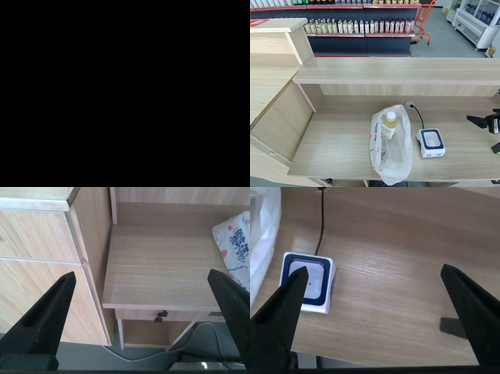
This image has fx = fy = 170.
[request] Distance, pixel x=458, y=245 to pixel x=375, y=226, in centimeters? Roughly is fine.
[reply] 21 centimetres.
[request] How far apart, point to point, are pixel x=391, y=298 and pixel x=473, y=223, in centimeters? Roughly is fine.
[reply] 29 centimetres.
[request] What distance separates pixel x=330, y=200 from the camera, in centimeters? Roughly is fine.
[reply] 39 centimetres.
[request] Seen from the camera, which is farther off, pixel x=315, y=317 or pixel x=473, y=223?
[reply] Pixel x=473, y=223.
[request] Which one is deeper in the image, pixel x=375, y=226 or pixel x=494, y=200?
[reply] Pixel x=494, y=200.
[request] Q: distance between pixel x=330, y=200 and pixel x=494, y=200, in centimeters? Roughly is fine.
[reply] 42 centimetres.
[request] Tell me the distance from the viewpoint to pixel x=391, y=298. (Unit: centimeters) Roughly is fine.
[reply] 37 centimetres.
